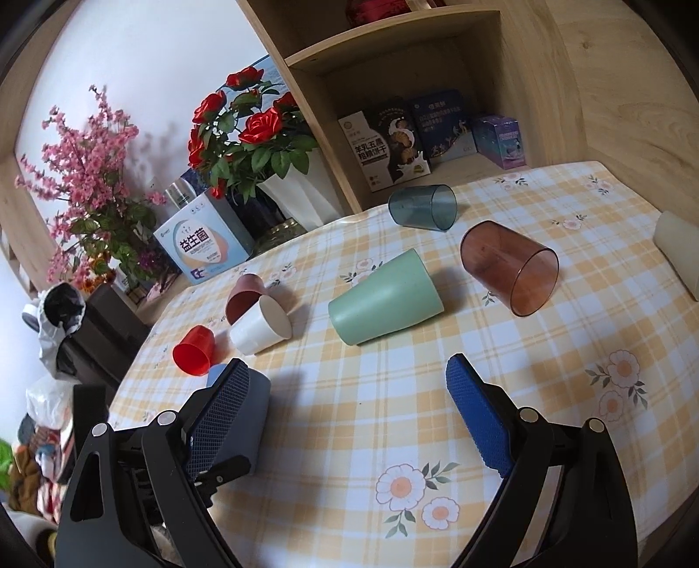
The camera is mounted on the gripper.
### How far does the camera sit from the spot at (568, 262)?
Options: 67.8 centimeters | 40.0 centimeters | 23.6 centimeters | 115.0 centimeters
23.6 centimeters

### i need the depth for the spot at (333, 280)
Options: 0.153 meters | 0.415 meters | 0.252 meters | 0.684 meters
0.415 meters

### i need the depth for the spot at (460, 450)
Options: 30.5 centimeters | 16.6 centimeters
16.6 centimeters

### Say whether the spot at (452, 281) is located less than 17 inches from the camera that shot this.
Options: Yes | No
Yes

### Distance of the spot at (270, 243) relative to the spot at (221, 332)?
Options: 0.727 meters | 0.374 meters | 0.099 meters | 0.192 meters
0.374 meters

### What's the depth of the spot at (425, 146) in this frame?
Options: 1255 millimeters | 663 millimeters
663 millimeters

